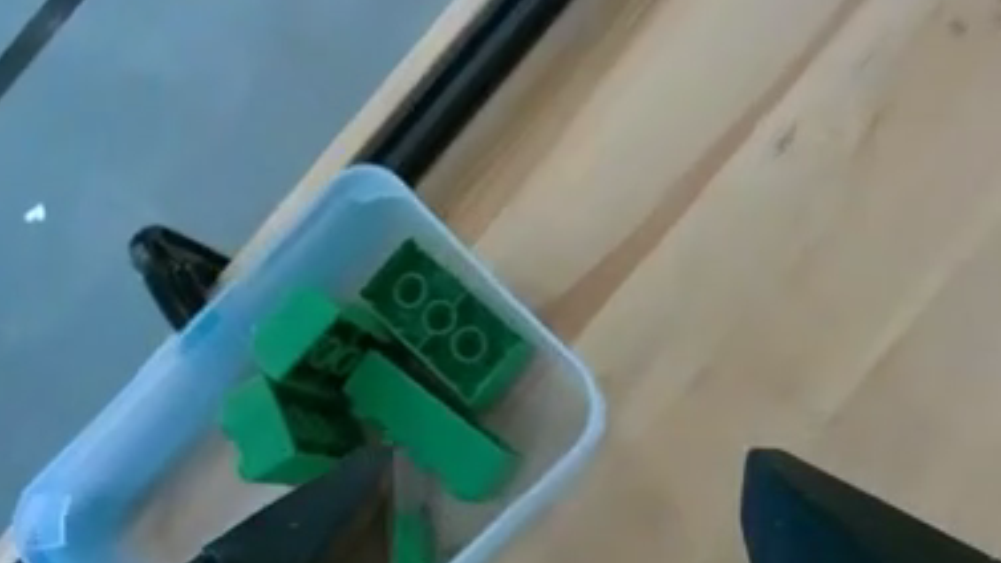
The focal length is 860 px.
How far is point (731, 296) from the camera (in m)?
0.32
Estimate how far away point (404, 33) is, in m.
1.40
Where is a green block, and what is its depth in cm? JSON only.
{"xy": [465, 346], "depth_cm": 31.9}
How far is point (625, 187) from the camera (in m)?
0.34
